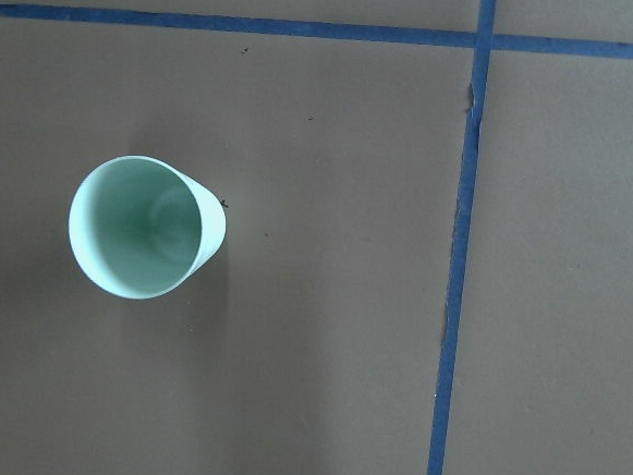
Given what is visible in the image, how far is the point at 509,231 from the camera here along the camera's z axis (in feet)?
1.109

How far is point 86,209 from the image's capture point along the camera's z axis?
11.14 inches

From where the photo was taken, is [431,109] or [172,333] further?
[172,333]

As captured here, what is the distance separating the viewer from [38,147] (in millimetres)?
359

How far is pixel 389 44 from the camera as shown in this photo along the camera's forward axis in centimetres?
33.7

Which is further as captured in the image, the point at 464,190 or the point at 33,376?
the point at 33,376

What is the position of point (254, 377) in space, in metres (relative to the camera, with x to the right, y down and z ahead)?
(-0.044, 0.099, 0.357)

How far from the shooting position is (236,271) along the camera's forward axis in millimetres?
354

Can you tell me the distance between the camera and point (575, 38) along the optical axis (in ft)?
1.076

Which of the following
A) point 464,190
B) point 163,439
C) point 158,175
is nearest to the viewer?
point 158,175

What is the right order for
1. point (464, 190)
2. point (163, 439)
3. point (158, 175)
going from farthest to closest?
1. point (163, 439)
2. point (464, 190)
3. point (158, 175)

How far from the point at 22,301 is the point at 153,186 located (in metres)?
0.138

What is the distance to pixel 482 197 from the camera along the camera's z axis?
0.338 m

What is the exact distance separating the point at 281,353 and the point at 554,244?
0.200 m

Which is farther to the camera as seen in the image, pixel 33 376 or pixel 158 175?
pixel 33 376

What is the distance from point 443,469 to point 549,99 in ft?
0.856

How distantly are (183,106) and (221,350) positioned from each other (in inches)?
6.82

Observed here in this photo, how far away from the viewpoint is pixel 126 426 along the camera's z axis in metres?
0.367

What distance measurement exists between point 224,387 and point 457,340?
166mm

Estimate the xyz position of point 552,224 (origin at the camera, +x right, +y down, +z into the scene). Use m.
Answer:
(0.158, -0.008, 0.336)

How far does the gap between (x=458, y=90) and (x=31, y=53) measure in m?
0.299

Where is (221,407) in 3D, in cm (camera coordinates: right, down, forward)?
(-6.8, 12.2, 36.0)

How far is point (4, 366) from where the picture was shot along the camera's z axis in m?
0.371
